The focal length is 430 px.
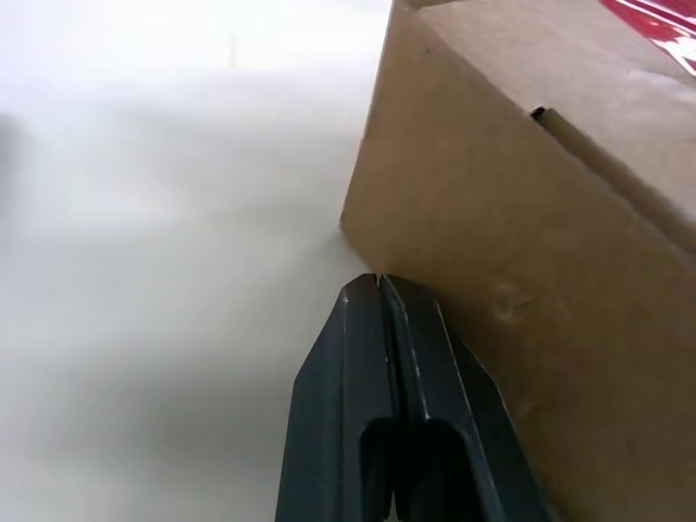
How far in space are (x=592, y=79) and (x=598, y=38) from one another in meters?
0.023

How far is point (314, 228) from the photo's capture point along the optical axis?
0.115m

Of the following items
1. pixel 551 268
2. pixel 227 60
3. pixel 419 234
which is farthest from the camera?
pixel 227 60

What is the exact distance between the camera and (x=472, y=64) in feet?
0.207

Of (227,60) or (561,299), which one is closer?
(561,299)

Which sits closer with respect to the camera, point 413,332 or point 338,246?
point 413,332

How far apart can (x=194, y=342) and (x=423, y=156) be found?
0.061m

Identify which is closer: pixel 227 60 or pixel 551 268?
pixel 551 268

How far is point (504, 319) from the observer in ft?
0.236

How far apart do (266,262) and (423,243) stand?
4.2 cm

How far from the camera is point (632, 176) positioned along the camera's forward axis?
0.181ft

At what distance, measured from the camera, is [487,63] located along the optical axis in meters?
0.064

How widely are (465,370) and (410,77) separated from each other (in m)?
0.049

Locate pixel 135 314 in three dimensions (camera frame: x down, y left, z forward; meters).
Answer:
(0.011, 0.047, 0.093)

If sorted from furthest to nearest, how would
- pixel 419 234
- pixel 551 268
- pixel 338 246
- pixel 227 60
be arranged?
1. pixel 227 60
2. pixel 338 246
3. pixel 419 234
4. pixel 551 268

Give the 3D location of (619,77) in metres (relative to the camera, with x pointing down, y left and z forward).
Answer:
(-0.033, -0.049, 0.076)

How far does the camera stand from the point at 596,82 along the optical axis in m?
0.071

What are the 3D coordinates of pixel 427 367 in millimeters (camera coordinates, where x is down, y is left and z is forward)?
(15, -11, 60)

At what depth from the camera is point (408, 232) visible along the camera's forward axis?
0.288 ft

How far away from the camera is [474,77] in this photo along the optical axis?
0.206 ft

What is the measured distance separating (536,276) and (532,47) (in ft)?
0.130

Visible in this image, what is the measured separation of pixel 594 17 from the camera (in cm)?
9.3
